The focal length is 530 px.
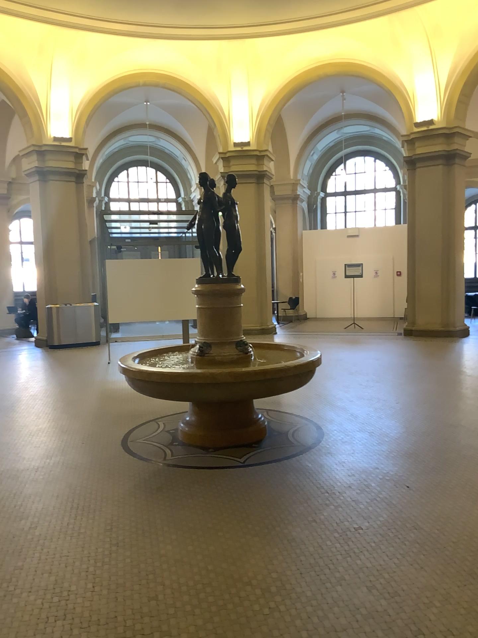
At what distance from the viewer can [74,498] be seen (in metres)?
3.71

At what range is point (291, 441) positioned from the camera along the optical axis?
15.9 ft

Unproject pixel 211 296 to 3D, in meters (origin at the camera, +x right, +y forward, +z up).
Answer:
(-0.25, 4.95, 0.14)

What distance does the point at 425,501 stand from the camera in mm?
3531

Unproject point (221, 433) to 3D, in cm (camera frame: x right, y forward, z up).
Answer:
(-15, 485, -112)

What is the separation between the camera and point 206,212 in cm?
492

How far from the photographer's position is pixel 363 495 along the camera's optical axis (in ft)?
12.0

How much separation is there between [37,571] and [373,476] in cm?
239

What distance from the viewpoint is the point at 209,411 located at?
489cm

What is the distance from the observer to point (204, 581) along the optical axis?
106 inches

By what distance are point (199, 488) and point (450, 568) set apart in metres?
1.77

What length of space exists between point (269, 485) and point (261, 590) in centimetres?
128

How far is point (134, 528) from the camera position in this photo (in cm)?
326

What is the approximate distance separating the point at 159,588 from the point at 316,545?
0.91 metres

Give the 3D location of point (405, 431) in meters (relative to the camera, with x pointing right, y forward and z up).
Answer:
(1.56, 4.89, -1.10)

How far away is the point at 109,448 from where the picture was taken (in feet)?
15.6
